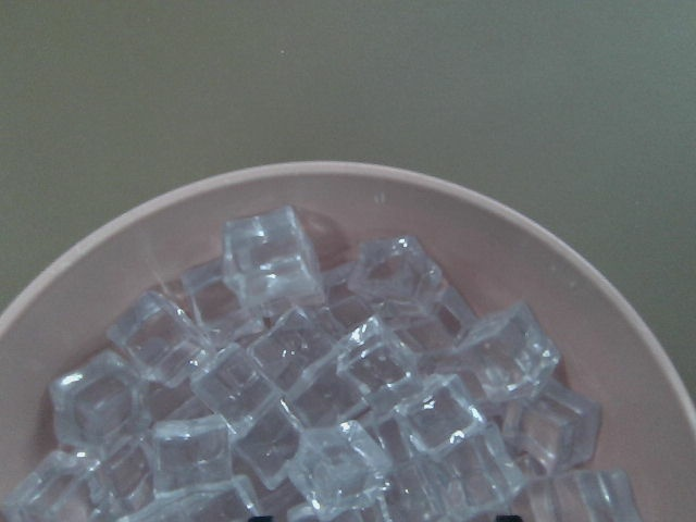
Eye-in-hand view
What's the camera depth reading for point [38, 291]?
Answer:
12.3 centimeters
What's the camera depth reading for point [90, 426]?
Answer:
14.7 centimeters
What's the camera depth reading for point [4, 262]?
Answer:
21.8 centimeters
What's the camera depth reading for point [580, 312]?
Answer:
14.4 centimeters
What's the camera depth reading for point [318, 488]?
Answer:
16.2 centimeters
